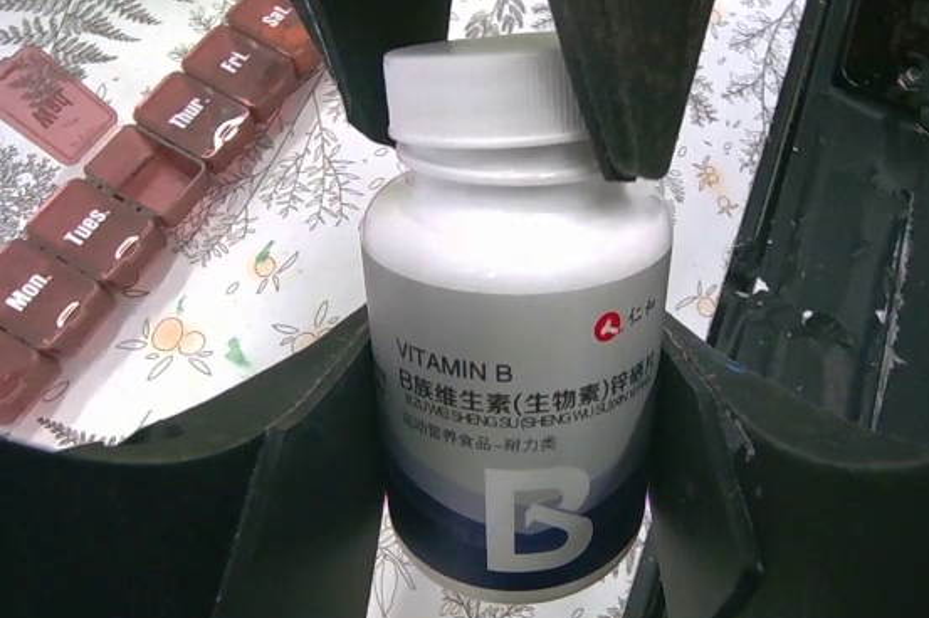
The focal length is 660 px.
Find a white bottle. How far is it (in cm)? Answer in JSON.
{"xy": [516, 267], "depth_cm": 8.7}
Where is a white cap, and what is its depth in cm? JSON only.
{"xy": [498, 91], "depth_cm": 8.4}
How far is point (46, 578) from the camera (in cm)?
4.4
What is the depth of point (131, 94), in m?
0.28
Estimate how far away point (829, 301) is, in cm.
29.3
